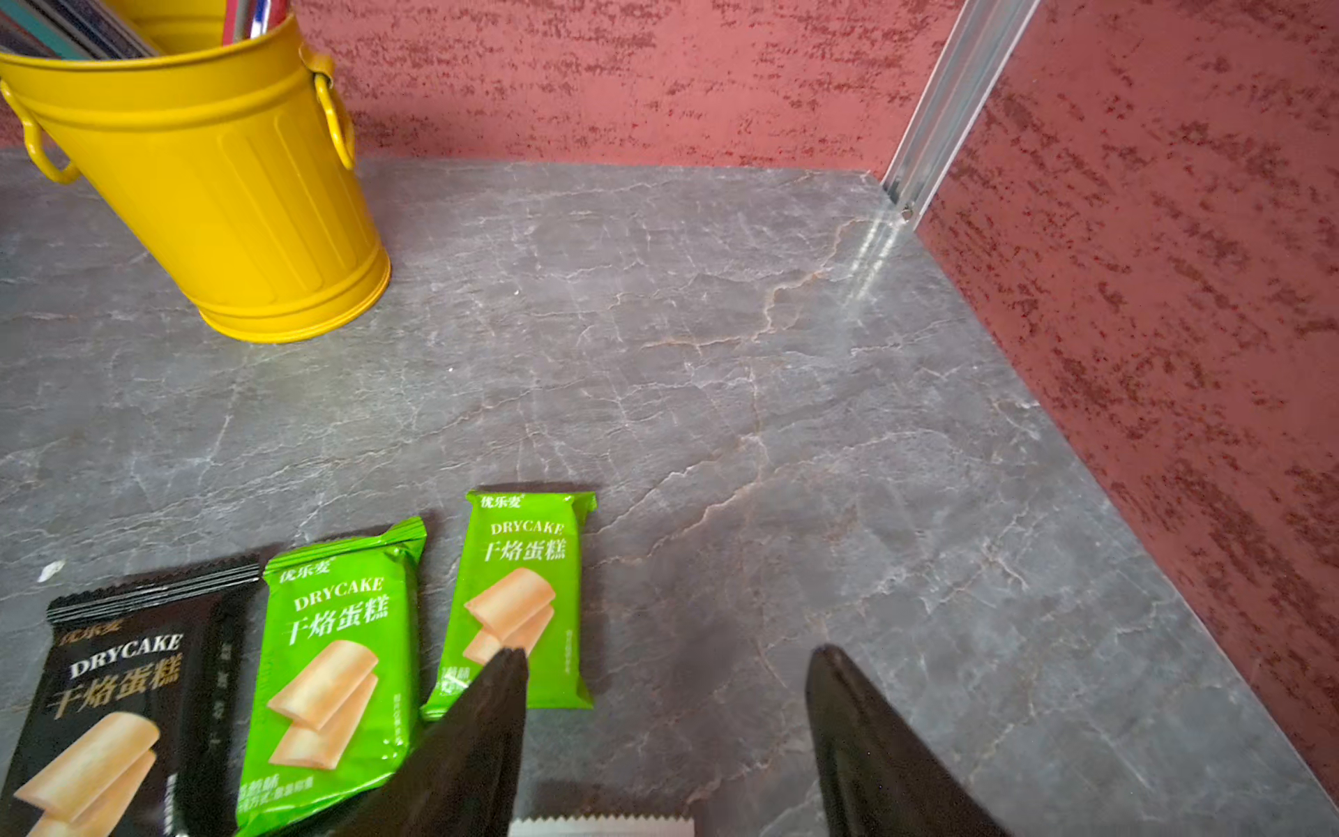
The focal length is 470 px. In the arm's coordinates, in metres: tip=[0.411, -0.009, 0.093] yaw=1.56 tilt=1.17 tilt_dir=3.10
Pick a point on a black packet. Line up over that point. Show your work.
Black packet: at (146, 640)
Spot straight below the gripper: (644, 740)
Error right in the image ~ -0.155 m
Error up in the image ~ 0.018 m
Image right, in the arm's axes = (cos(yaw), sin(yaw)) = (cos(1.56), sin(1.56)) = (0.011, 1.000)
Image up, in the arm's axes = (-sin(yaw), cos(yaw)) = (-1.000, 0.011)
Move = error right * image right + error up * image up = -0.155 * (0.011, 1.000) + 0.018 * (-1.000, 0.011) = (-0.020, -0.155) m
Goal = tip + move = (0.411, -0.009) + (-0.020, -0.155) = (0.391, -0.164) m
Length of the move = sqrt((-0.020)**2 + (-0.155)**2) = 0.156 m
Lined up to begin with (within 0.02 m)? 0.156 >= 0.02, so no
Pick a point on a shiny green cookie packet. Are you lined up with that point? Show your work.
Shiny green cookie packet: at (332, 736)
Spot straight below the gripper: (644, 740)
Error right in the image ~ -0.093 m
Error up in the image ~ -0.003 m
Image right, in the arm's axes = (cos(yaw), sin(yaw)) = (cos(1.56), sin(1.56)) = (0.011, 1.000)
Image up, in the arm's axes = (-sin(yaw), cos(yaw)) = (-1.000, 0.011)
Move = error right * image right + error up * image up = -0.093 * (0.011, 1.000) + (-0.003) * (-1.000, 0.011) = (0.002, -0.093) m
Goal = tip + move = (0.411, -0.009) + (0.002, -0.093) = (0.413, -0.102) m
Length of the move = sqrt(0.002**2 + (-0.093)**2) = 0.093 m
Lined up (within 0.02 m)? 0.093 >= 0.02, so no
